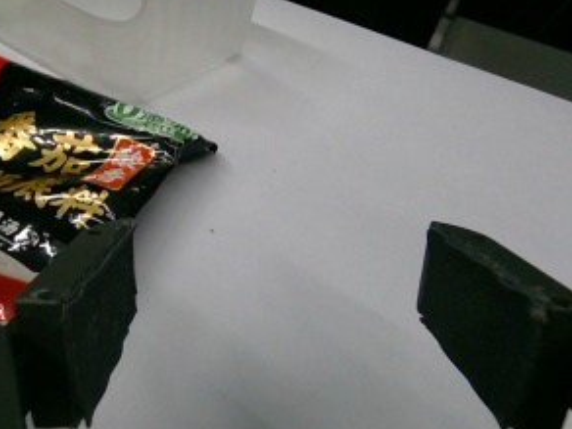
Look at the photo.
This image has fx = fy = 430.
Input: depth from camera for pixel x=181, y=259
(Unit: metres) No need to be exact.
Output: approximately 0.18 metres
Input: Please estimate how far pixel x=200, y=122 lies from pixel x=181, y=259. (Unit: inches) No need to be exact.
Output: approximately 4 inches
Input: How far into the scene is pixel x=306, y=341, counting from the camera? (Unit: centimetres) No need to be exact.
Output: approximately 16 centimetres
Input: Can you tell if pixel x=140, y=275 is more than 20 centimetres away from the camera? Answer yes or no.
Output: no
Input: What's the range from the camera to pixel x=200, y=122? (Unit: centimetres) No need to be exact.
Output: approximately 25 centimetres
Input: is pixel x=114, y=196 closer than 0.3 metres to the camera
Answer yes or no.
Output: yes
